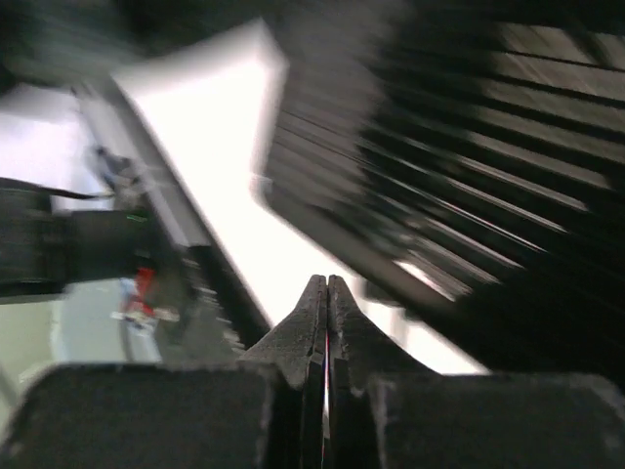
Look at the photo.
Check whether the distance from the camera to point (586, 298) exceeds 5 cm. Yes or no?
Answer:
yes
Camera-to-point (168, 149) range in centimeters? A rough figure will do.
Answer:
35 cm
Can you tell how far point (187, 248) is from the camera in centimeters? A rough figure will do.
Answer:
33 cm
Guess how far point (513, 439) is from the lens. In centimeters, please. A rough figure will do.
Answer:
3 cm
depth of point (604, 169)
In centimeters, please. A rough figure will do.
Answer:
12 cm
distance from camera to point (279, 271) in centimeters? A rough figure will do.
Answer:
24 cm
